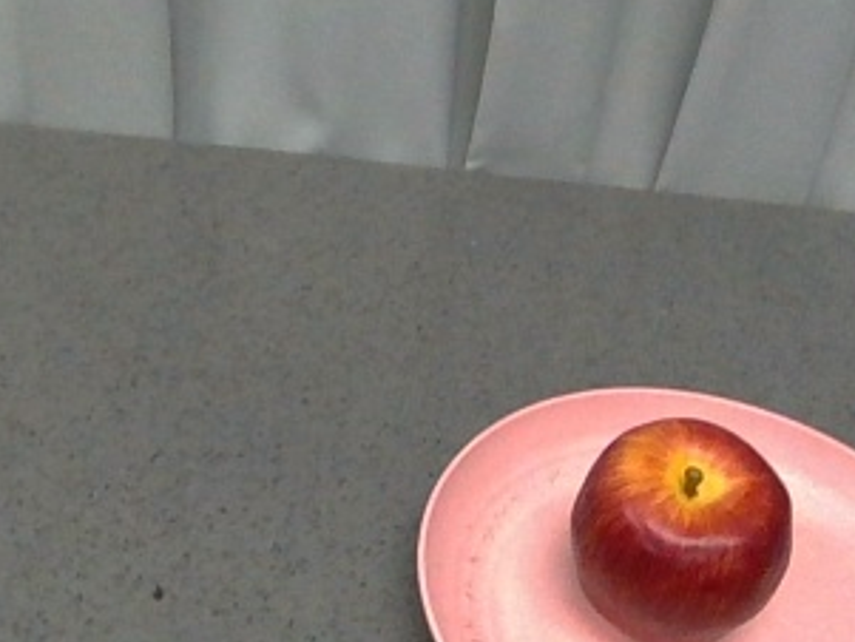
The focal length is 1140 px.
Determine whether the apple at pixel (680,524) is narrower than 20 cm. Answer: yes
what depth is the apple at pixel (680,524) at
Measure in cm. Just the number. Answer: 39.7
